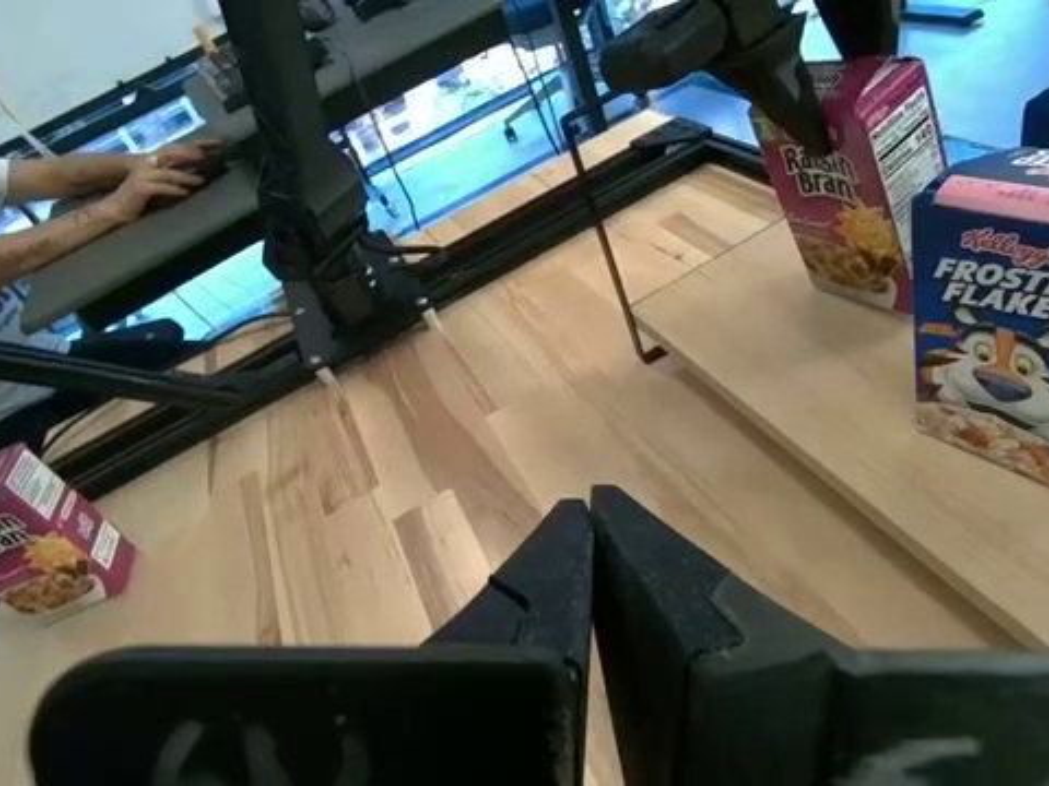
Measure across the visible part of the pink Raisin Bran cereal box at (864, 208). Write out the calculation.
Real span ≈ 12.7 cm
Edge pixels: (830, 61), (888, 305)
Apparent span = √((888 − 830)² + (305 − 61)²) = 251 px
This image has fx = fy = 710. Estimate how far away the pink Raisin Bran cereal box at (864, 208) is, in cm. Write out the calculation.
Distance from the camera = focal length × real span ÷ apparent span = 710 × 12.7 ÷ 251 = 35.9 cm
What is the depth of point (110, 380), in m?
0.583
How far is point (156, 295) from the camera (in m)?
0.914
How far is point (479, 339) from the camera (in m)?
0.600
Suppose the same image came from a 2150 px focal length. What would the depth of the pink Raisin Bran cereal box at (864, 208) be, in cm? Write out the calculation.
Distance from the camera = focal length × real span ÷ apparent span = 2150 × 12.7 ÷ 251 = 108.8 cm
